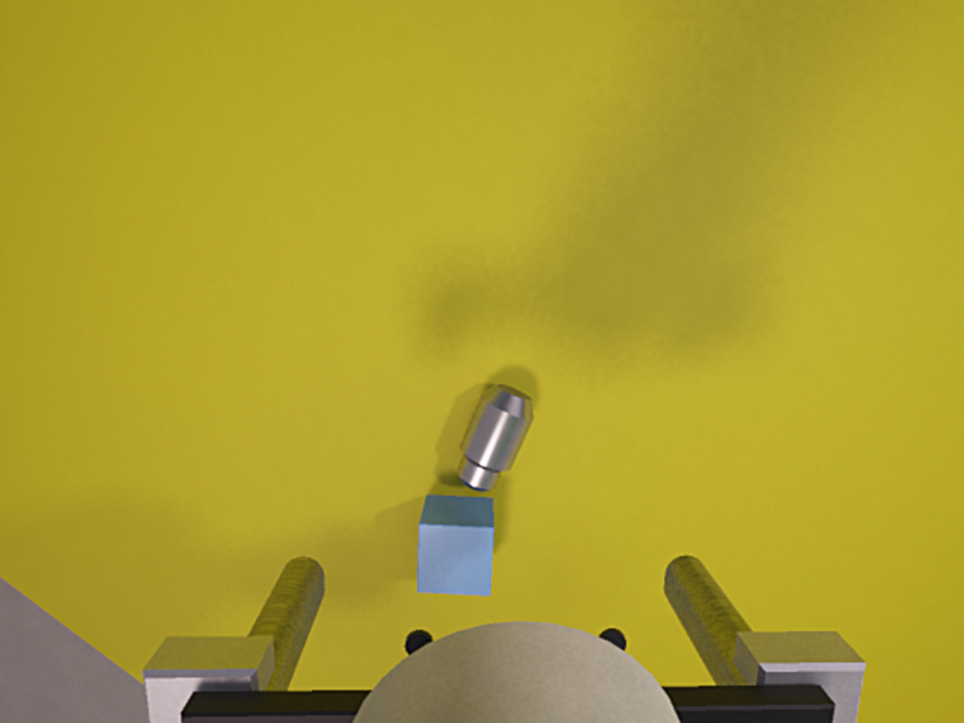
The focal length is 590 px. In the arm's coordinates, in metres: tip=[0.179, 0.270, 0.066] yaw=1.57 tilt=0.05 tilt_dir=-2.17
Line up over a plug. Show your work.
Plug: at (494, 436)
Going straight down, the gripper lands at: (493, 466)
Error right in the image ≈ 0.001 m
Error up in the image ≈ 0.014 m
Image right, in the arm's axes = (cos(yaw), sin(yaw)) = (cos(1.57), sin(1.57)) = (0.001, 1.000)
Image up, in the arm's axes = (-sin(yaw), cos(yaw)) = (-1.000, 0.001)
Move = error right · image right + error up · image up = 0.001 · (0.001, 1.000) + 0.014 · (-1.000, 0.001) = (-0.014, 0.001) m
New position = tip + move = (0.179, 0.270) + (-0.014, 0.001) = (0.165, 0.271) m
Distance to move = √((-0.014)² + 0.001²) = 0.014 m
Lined up to begin with (within 0.02 m)? 0.014 < 0.02, so yes
